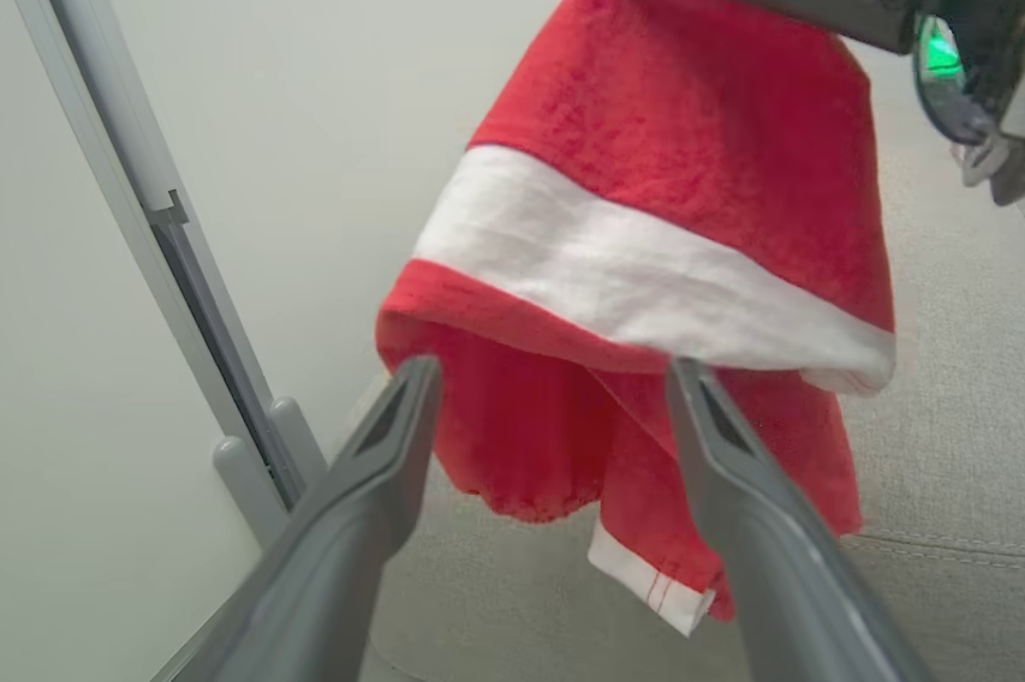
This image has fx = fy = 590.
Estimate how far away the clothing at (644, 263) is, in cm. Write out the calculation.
Real size ≈ 12.9 cm
Edge pixels: (468, 151), (845, 391)
Apparent size = √((845 - 468)² + (391 - 151)²) = 447 px
Depth = focal length · real size / apparent size = 590 · 12.9 / 447 = 17.0 cm
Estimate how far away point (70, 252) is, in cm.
49.9
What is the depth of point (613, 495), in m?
0.21
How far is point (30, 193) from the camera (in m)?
0.47
